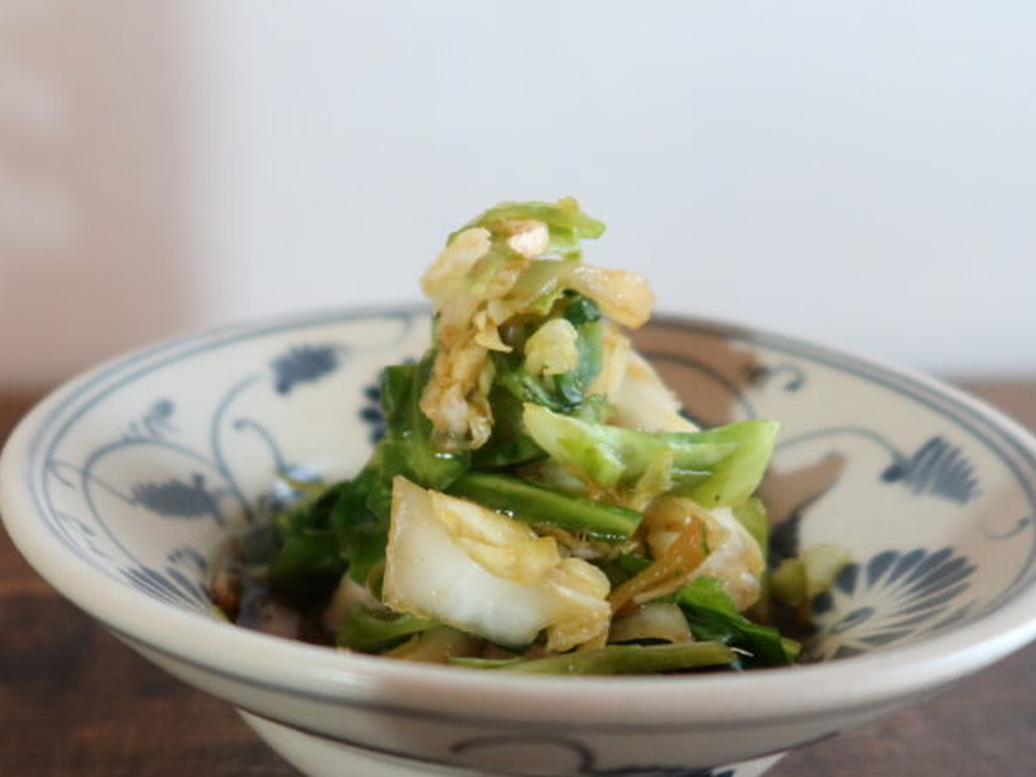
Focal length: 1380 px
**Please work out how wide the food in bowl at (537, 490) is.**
Roughly 8.6 centimeters

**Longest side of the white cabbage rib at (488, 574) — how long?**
Roughly 3.5 centimeters

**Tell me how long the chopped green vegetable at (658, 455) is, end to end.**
Roughly 3.8 centimeters

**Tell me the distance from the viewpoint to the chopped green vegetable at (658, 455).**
Roughly 21.5 centimeters

